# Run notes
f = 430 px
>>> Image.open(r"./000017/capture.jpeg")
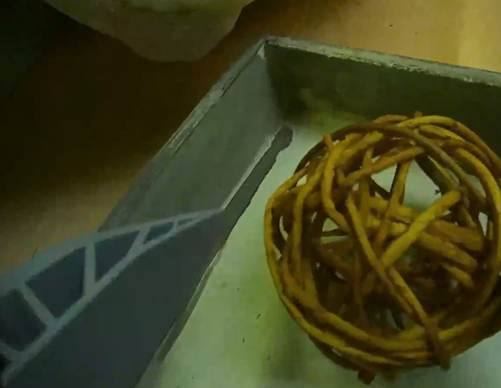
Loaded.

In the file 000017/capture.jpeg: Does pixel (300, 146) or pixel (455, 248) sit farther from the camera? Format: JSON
{"estimate": "pixel (300, 146)"}
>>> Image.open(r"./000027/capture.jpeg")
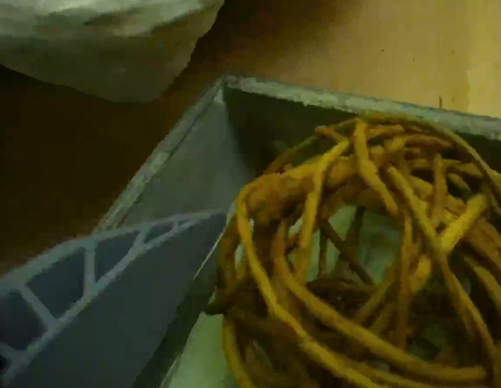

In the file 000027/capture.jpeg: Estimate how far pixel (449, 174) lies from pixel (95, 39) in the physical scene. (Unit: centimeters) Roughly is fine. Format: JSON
{"estimate_cm": 9}
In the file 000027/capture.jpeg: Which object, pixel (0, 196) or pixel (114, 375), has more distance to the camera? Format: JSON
{"estimate": "pixel (0, 196)"}
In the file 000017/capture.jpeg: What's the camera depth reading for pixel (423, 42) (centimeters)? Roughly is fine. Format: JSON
{"estimate_cm": 22}
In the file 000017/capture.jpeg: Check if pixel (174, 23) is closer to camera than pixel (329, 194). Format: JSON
{"estimate": false}
